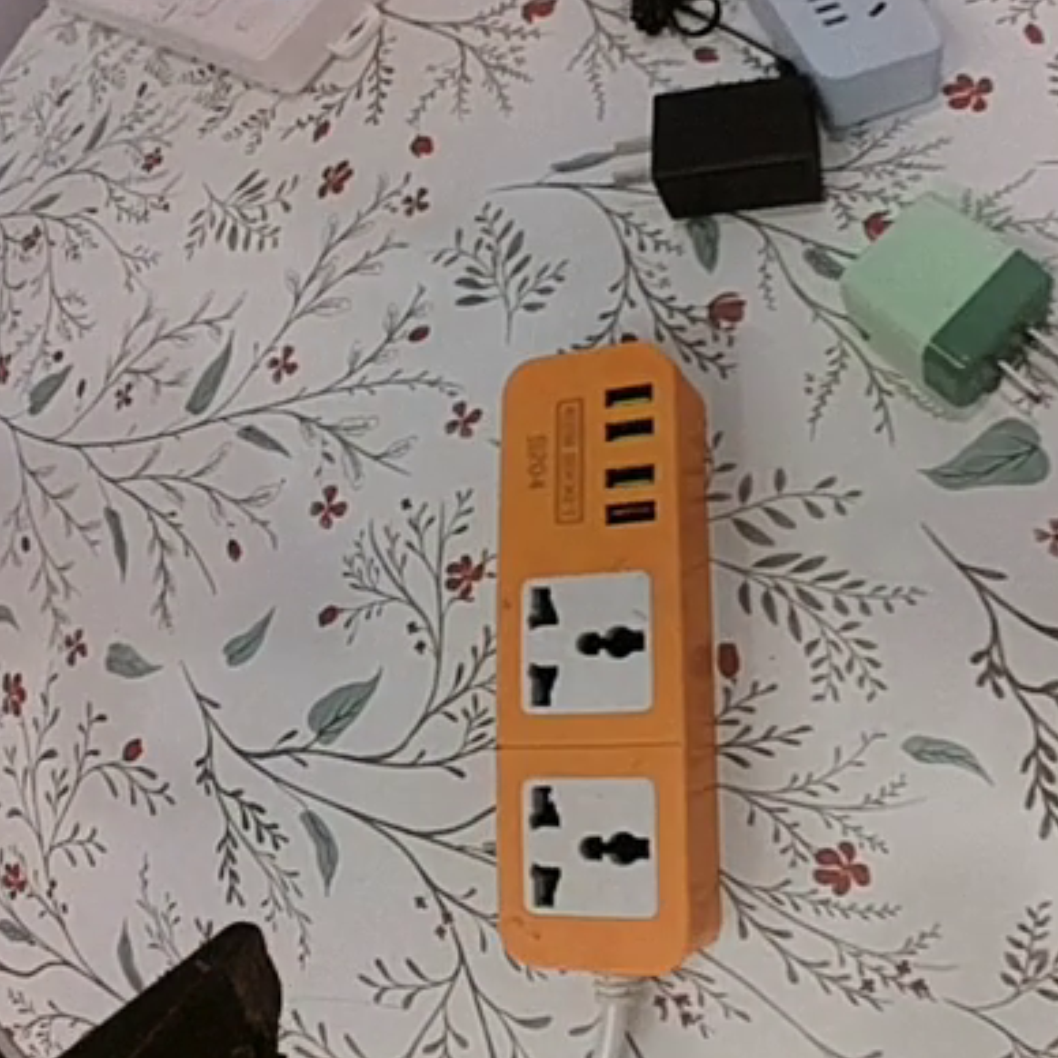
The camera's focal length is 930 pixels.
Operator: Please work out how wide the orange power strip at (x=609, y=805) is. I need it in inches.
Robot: Around 2 in across.
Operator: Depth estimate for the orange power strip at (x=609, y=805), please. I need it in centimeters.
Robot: The camera is 21 cm from the orange power strip at (x=609, y=805).
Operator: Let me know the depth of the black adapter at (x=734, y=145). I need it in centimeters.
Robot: Somewhere near 26 cm.
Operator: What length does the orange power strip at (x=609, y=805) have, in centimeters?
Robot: Roughly 16 cm.
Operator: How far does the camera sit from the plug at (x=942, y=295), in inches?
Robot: Around 9 in.
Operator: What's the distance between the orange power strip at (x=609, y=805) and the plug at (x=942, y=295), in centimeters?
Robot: It comes to 15 cm.
